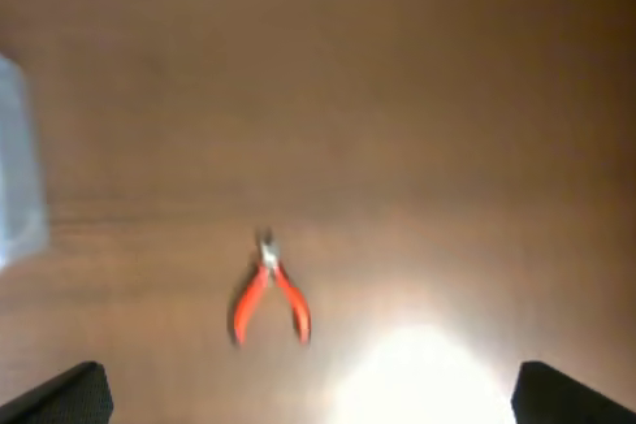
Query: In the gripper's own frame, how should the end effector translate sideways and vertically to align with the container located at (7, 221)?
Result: Shift 21.5 cm left and 4.8 cm down.
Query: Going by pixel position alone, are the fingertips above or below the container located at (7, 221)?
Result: In the picture, the fingertips are below the container located at (7, 221).
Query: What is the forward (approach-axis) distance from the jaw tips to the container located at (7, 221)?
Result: Roughly 20.1 cm.
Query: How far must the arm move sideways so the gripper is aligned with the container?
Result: Roughly 21.5 cm left for the container.
